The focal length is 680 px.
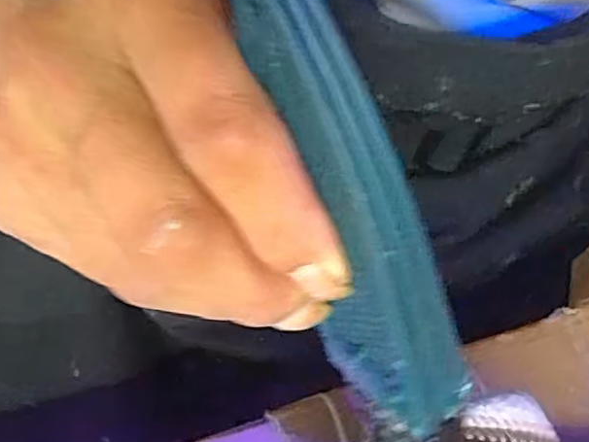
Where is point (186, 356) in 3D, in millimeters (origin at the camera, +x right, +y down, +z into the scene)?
(-72, 91, 448)

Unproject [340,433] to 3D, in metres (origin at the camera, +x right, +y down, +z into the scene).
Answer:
(0.021, 0.095, 0.292)

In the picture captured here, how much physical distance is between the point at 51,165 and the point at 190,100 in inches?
1.55

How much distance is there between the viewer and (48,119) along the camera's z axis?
0.15m

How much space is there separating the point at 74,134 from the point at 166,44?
27 mm

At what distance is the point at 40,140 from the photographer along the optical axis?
15.7 cm

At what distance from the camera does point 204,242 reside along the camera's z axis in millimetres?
143

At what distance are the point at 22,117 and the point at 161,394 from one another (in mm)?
312

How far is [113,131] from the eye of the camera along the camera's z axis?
0.14 meters

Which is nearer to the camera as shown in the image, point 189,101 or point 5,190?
point 189,101

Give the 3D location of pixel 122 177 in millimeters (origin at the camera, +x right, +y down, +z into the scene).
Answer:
(-35, -8, 143)

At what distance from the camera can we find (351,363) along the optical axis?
7.31 inches

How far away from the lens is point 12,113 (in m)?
0.16

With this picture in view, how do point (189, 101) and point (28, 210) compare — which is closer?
point (189, 101)

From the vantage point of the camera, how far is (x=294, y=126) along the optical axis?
0.482 feet

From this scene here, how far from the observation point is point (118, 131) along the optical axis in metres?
0.14

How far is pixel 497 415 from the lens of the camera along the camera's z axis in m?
0.20

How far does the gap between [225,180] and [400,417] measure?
8.3 centimetres

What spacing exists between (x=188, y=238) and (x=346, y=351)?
6.4 centimetres

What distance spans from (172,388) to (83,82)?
32.5 cm
